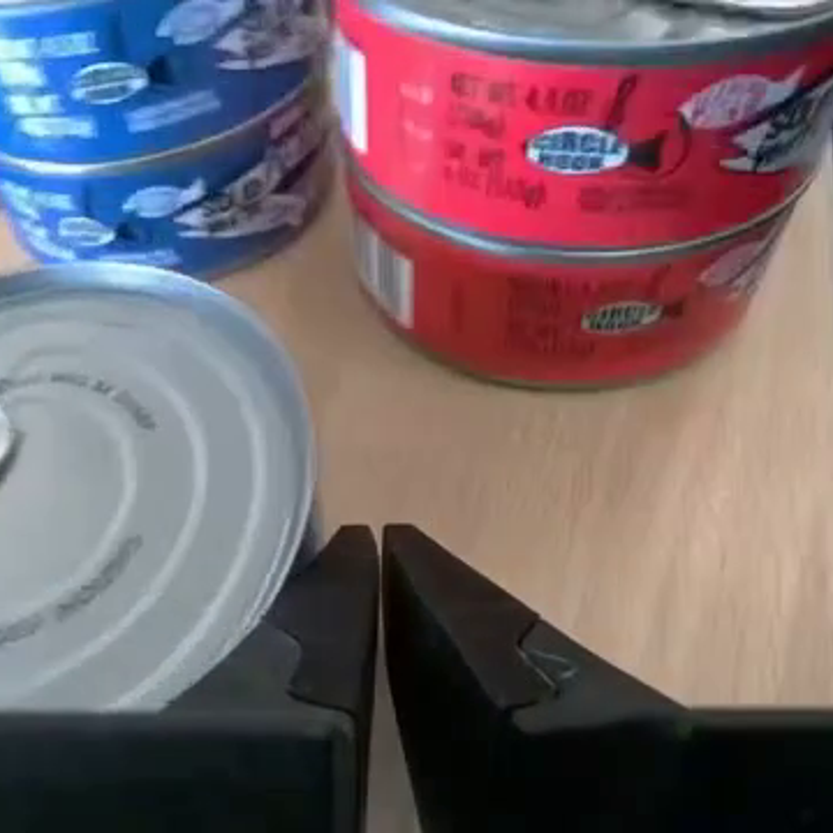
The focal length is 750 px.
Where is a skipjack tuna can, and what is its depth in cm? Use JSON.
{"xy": [598, 123], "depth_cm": 9.6}
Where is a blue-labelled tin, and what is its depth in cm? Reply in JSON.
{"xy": [193, 209], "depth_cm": 15.3}
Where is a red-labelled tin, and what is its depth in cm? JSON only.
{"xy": [537, 315], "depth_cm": 12.3}
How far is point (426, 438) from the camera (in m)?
0.133
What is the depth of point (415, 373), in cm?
14.3
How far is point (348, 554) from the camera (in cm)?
9.3
